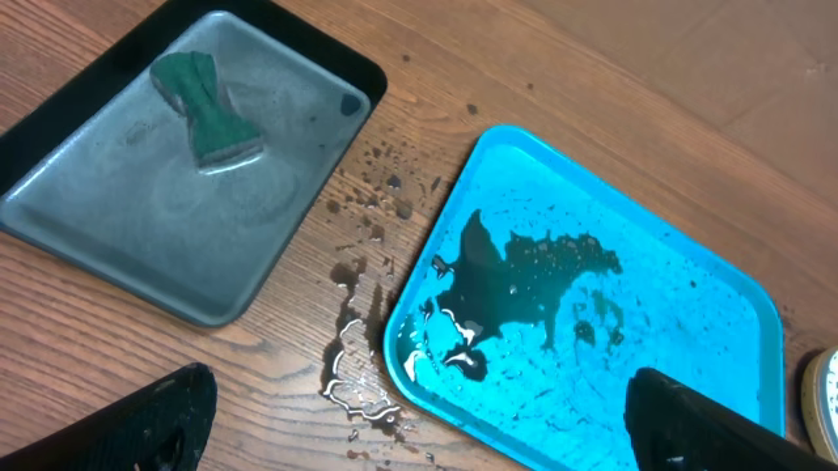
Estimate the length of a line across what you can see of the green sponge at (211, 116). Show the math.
Physical size: about 10.9 cm
Edge pixels: (176, 52), (237, 162)
Apparent size = sqrt((237 - 176)^2 + (162 - 52)^2) = 126 px
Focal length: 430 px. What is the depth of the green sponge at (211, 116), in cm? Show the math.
Distance = focal length * physical size / apparent size = 430 * 10.9 / 126 = 37.2 cm
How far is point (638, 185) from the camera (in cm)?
51.6
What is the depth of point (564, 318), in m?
0.40
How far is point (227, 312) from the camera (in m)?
0.30
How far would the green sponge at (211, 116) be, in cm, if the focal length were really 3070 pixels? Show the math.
Distance = focal length * physical size / apparent size = 3070 * 10.9 / 126 = 265.6 cm
